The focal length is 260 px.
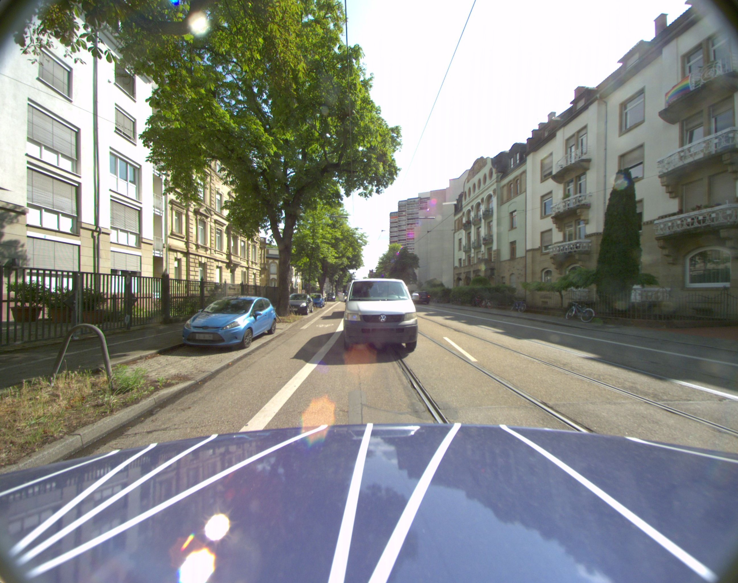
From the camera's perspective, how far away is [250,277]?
34240 millimetres

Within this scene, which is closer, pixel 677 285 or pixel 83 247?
pixel 83 247

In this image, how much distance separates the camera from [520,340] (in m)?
8.83

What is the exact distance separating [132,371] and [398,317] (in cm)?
592

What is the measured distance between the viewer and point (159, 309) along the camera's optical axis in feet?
35.4

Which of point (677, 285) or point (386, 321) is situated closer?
point (386, 321)

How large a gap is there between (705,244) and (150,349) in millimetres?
24054

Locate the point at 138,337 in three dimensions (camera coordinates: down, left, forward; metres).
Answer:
(1.44, 7.83, 8.75)

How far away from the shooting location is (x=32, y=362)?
564 centimetres

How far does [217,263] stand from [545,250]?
32551 mm

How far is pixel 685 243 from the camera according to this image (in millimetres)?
13903

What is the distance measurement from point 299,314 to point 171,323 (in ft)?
23.6

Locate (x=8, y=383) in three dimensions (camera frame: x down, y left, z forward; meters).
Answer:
(1.53, 6.25, 4.48)

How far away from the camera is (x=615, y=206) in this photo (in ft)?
41.5

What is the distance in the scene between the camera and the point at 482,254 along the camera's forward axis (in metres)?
35.9

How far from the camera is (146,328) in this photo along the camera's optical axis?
10387mm

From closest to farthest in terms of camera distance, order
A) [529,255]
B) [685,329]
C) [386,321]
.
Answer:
[386,321]
[685,329]
[529,255]

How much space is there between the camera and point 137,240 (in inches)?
660

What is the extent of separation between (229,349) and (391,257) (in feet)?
225

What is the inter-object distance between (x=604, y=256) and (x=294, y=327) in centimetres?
1575

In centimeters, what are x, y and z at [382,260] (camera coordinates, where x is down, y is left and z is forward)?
(-978, -347, 7444)

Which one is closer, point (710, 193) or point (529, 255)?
point (710, 193)

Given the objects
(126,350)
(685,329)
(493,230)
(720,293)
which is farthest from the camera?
(493,230)
